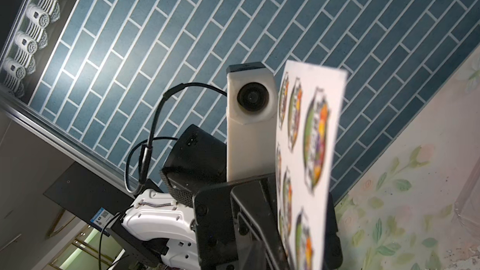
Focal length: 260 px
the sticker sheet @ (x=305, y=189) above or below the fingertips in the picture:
above
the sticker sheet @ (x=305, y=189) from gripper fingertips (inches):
1
